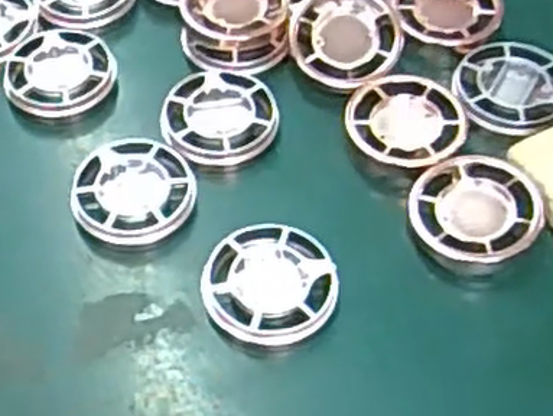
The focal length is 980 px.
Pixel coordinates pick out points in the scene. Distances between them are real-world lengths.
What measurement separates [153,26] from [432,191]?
5.05 inches

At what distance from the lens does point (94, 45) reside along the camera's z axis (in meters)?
0.354

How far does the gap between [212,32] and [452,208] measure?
10.6cm

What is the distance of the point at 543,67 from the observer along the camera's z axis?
1.132ft

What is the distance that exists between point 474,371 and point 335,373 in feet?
0.132

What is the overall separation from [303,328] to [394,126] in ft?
0.271

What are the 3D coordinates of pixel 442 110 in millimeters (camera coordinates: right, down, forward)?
(55, -33, 334)

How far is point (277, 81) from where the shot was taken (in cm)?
34.6

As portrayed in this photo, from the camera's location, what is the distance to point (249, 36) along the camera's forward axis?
13.79 inches

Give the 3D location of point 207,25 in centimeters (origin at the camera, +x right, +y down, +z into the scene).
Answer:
(-2.5, -6.6, 34.9)

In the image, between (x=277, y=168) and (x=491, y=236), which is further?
(x=277, y=168)

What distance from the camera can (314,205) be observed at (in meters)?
0.320

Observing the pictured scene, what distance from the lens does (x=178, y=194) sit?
1.029ft

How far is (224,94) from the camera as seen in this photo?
33.9 centimetres

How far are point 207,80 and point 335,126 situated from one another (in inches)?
1.87

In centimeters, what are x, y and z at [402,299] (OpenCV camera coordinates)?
(3.7, 2.7, 30.0)

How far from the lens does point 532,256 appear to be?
1.012ft

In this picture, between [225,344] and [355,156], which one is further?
[355,156]

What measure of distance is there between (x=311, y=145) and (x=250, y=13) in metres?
0.059

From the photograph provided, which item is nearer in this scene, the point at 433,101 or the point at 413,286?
the point at 413,286

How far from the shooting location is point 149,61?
36.0 cm
